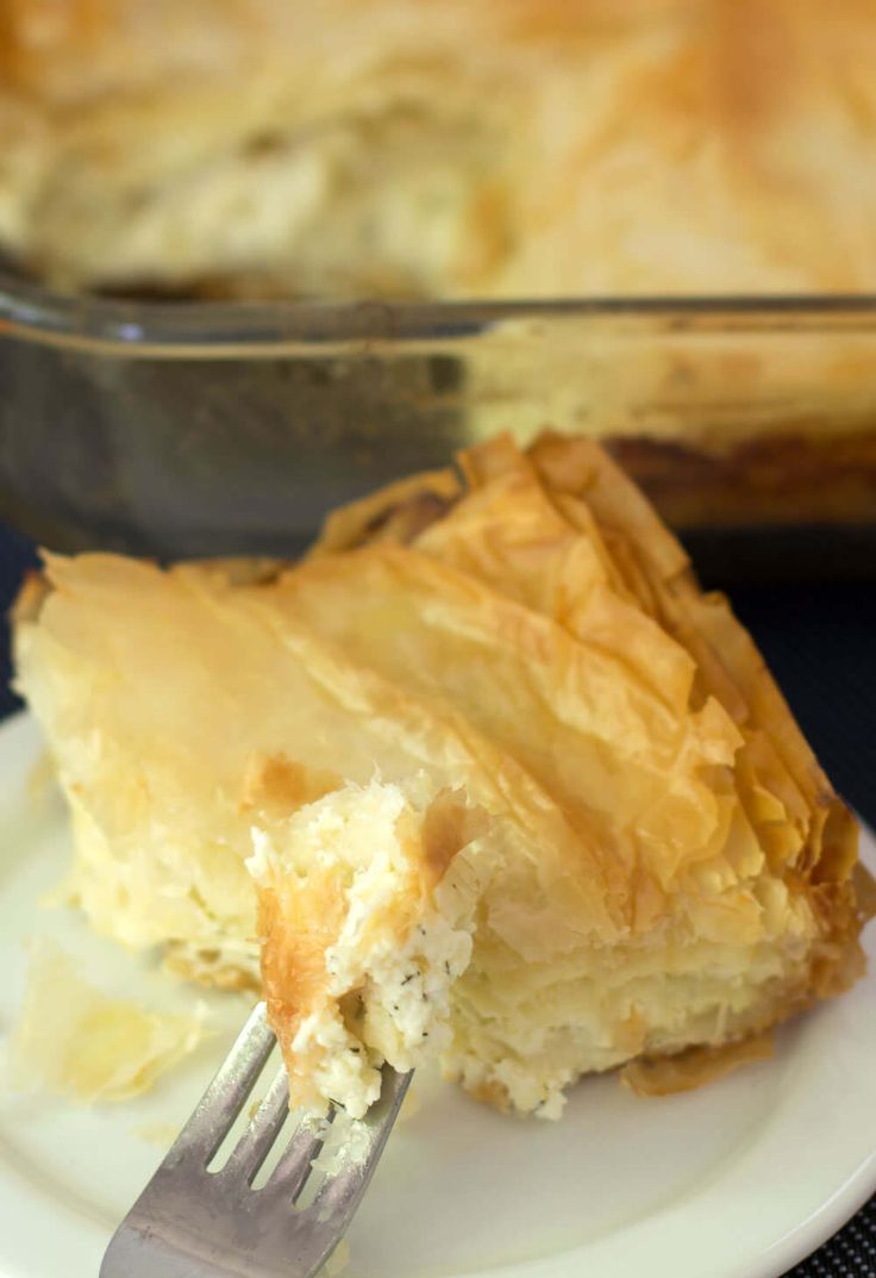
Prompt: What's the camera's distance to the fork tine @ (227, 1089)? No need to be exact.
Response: It's about 0.31m away.

